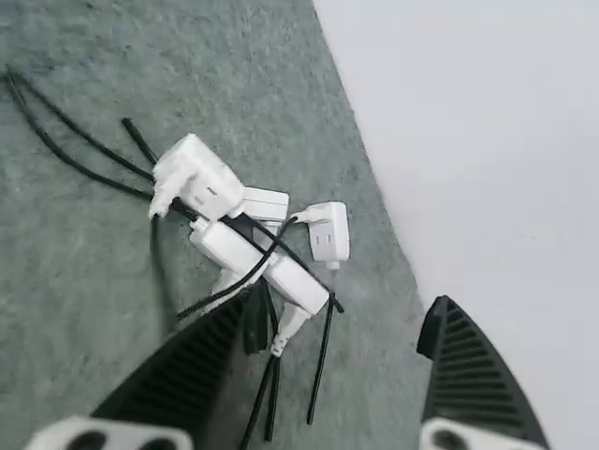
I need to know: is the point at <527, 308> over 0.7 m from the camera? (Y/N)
N

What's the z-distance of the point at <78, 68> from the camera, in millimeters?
Approximately 244 mm.

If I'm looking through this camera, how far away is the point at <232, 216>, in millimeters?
Around 277 mm.

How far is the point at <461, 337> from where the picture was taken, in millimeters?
I'd estimate 102 mm.

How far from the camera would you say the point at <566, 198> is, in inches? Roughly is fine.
The camera is 14 in from the point at <566, 198>.

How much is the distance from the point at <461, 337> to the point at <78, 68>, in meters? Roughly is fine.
About 0.25 m.

